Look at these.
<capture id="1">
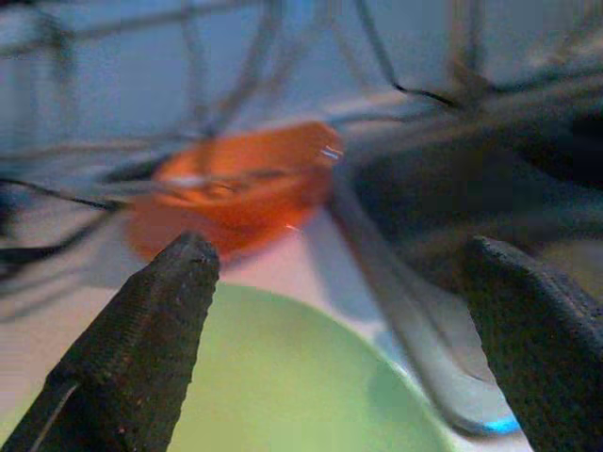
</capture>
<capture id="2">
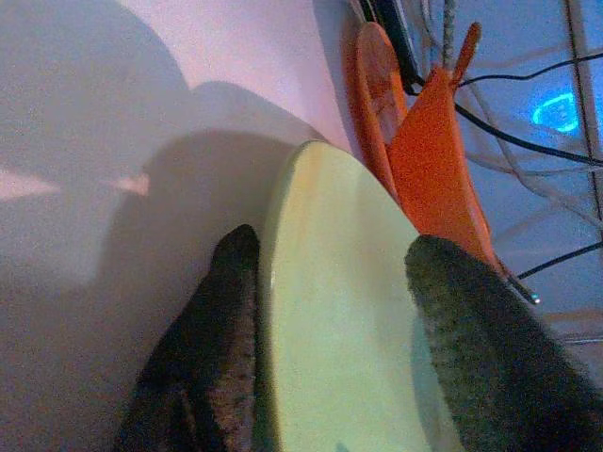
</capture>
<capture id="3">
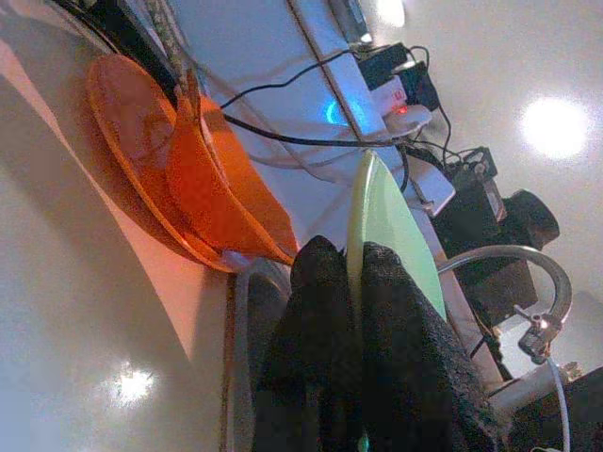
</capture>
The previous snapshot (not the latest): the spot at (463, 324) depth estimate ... 0.073 m
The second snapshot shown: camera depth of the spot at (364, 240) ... 0.169 m
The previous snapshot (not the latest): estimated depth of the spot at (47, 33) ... 0.071 m
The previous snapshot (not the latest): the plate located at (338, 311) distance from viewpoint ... 0.141 m
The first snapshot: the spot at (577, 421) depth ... 0.060 m
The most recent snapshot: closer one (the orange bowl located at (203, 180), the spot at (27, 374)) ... the spot at (27, 374)
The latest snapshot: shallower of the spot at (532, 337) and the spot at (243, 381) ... the spot at (243, 381)
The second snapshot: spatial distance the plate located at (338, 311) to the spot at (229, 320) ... 0.078 m
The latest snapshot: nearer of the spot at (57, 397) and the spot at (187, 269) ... the spot at (57, 397)
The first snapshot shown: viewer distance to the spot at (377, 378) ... 0.196 m
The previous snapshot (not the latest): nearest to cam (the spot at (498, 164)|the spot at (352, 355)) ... the spot at (352, 355)
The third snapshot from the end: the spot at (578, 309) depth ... 0.064 m
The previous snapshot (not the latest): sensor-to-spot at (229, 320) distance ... 0.069 m
